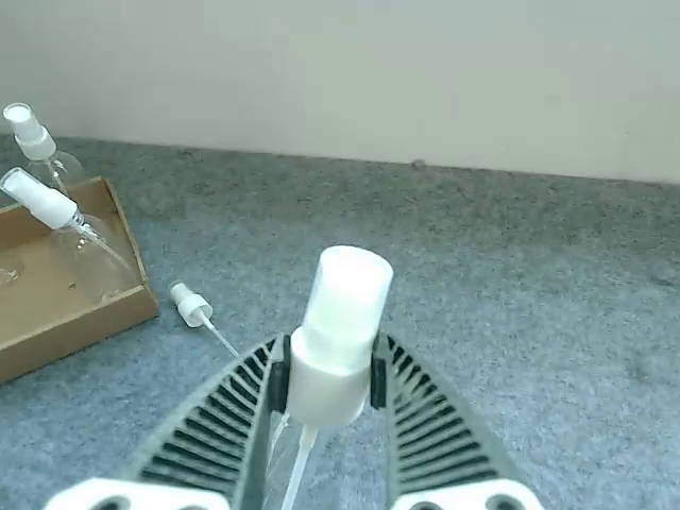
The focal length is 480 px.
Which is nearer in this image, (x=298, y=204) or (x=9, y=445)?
(x=9, y=445)

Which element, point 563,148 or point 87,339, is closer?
point 87,339

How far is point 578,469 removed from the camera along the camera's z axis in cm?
32.0

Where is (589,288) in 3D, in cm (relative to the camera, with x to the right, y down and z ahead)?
(20.4, 2.8, 41.4)

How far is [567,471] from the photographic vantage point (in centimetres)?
31.9

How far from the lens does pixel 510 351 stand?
376 mm

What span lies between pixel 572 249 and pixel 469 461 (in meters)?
0.403

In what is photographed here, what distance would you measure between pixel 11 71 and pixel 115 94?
0.363 feet

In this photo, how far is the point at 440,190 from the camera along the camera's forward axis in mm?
493

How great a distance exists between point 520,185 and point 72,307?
1.428 ft

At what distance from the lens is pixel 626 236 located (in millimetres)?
452

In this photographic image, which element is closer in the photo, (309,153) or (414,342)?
(414,342)

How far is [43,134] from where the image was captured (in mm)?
362

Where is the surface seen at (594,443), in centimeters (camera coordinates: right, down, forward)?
(16.7, 13.0, 33.1)

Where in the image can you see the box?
(64, 308)

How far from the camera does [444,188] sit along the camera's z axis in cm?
49.5

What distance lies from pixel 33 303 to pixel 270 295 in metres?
0.201

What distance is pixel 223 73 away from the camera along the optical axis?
1.538 ft
